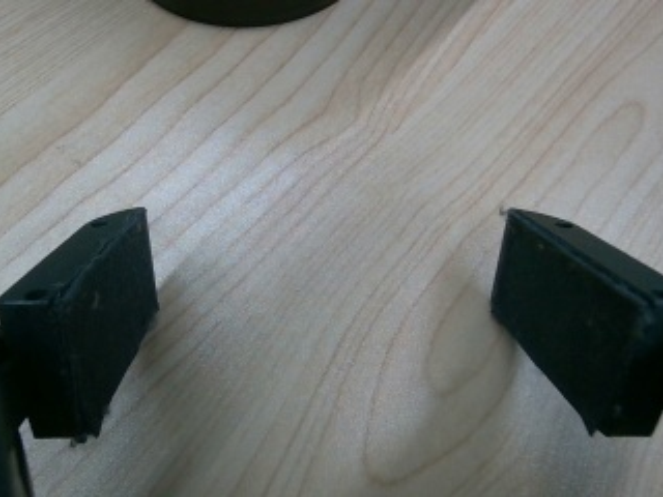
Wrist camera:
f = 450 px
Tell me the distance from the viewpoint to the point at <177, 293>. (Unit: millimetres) Roughly 100 millimetres
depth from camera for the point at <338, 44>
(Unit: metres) Roughly 0.136 metres
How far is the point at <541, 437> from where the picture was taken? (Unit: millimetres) Roughly 95 millimetres
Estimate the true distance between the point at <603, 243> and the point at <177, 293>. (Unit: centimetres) Roughly 8.4 centimetres
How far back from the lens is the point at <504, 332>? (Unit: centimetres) Roughly 10.3 centimetres
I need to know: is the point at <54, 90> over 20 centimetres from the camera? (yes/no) No
